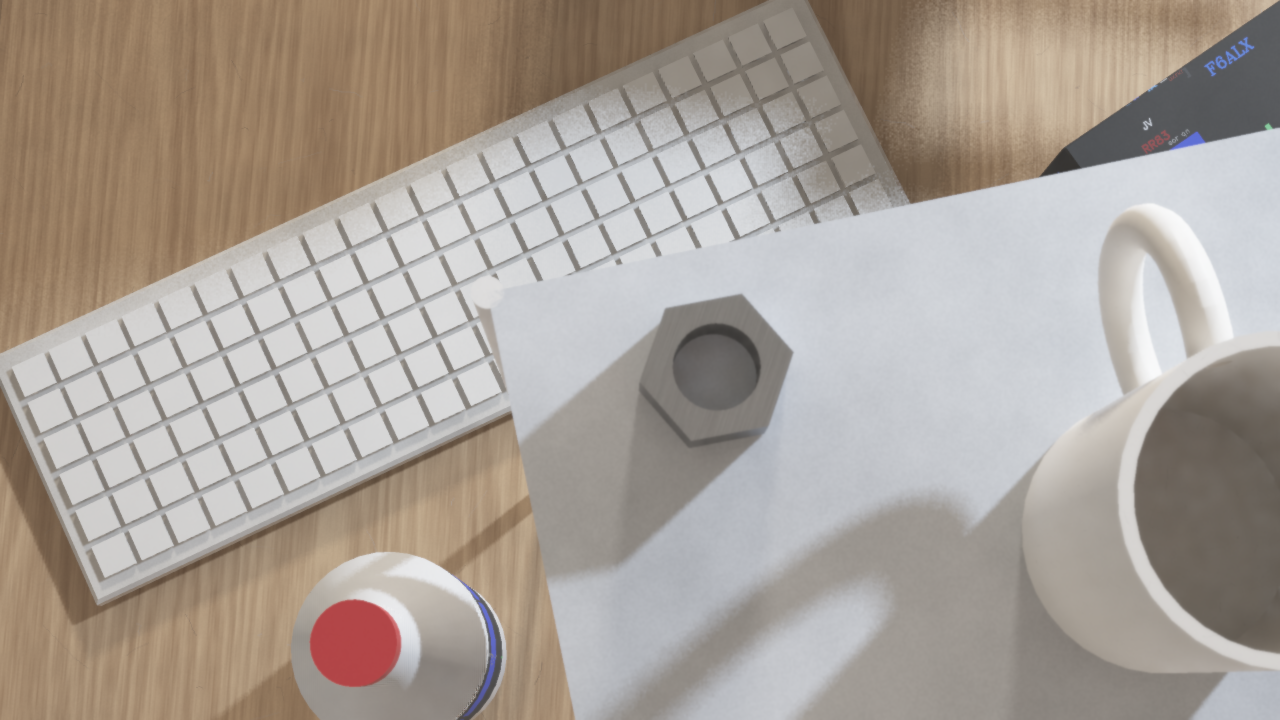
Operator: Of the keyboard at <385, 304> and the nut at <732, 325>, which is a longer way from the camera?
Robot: the keyboard
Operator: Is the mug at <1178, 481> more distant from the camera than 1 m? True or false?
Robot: false
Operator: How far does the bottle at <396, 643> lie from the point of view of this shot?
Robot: 0.770 m
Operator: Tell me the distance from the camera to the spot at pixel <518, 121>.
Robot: 1.091 m
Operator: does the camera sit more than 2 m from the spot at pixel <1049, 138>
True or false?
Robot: false
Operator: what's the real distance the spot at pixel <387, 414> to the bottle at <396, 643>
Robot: 0.308 m
